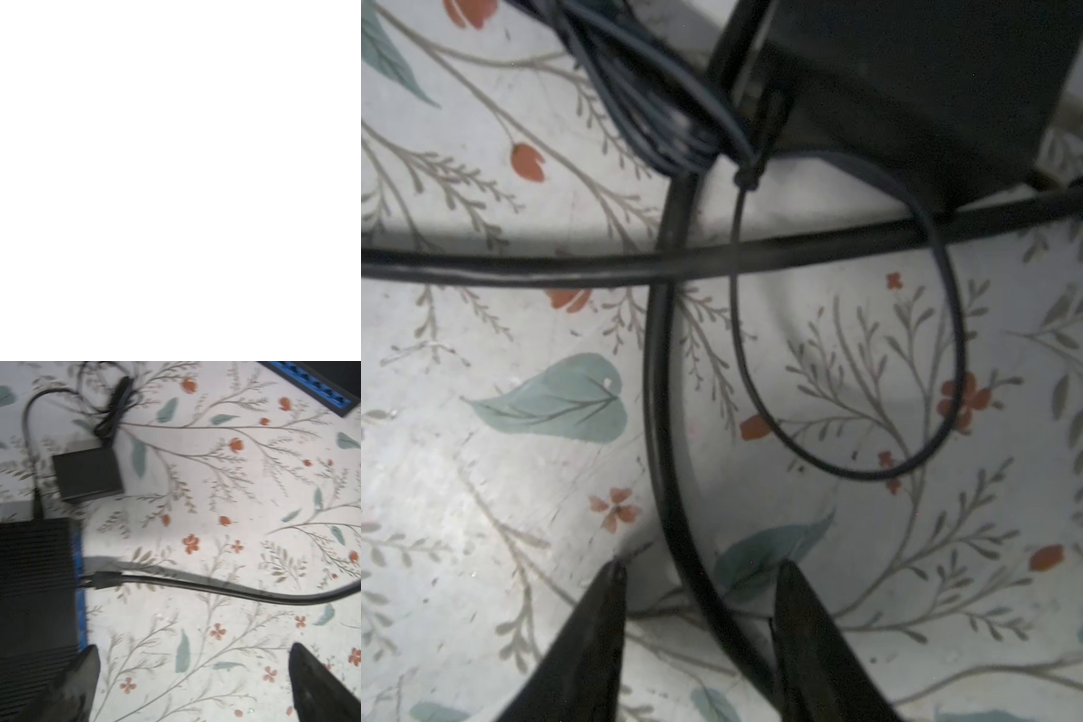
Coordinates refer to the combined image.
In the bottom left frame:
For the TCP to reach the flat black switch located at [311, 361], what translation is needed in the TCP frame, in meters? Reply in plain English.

0.121 meters to the right, 0.123 meters up and 0.211 meters forward to get there.

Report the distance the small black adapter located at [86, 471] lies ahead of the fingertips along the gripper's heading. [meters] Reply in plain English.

Around 0.126 meters to go.

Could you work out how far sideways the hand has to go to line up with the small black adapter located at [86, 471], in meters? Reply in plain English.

Close to 0.086 meters to the left.

